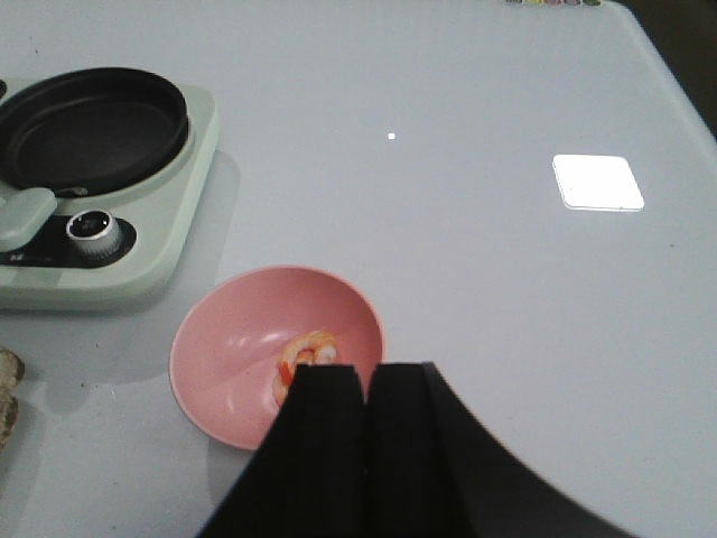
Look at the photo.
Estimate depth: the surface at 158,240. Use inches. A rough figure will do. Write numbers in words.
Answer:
Sixteen inches
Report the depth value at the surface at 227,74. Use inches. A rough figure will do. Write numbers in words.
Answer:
Twenty-six inches
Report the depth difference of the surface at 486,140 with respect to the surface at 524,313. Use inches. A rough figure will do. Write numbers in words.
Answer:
Six inches
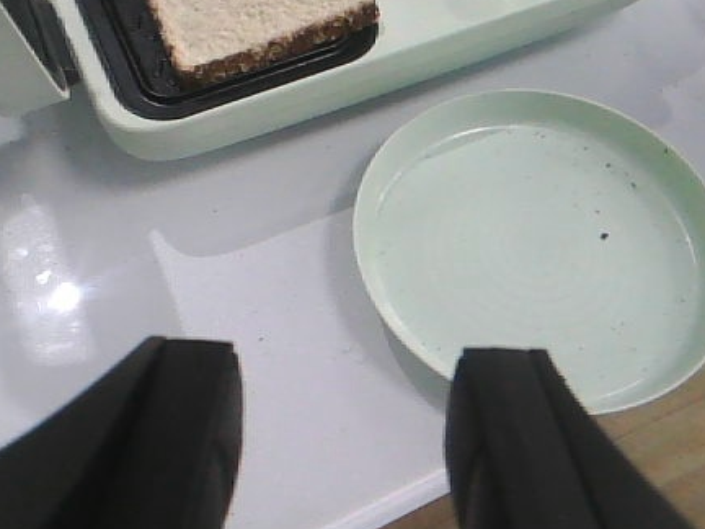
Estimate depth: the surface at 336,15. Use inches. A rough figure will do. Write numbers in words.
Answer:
Fifteen inches
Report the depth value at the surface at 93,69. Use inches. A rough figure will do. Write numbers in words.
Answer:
Fifteen inches
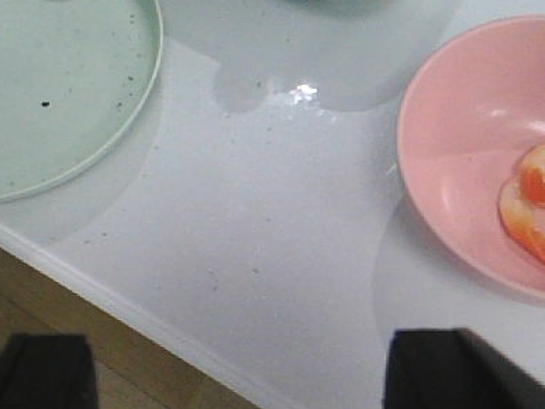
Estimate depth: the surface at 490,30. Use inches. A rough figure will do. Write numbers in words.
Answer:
Thirteen inches
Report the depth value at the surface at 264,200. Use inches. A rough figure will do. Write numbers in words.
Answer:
Fourteen inches
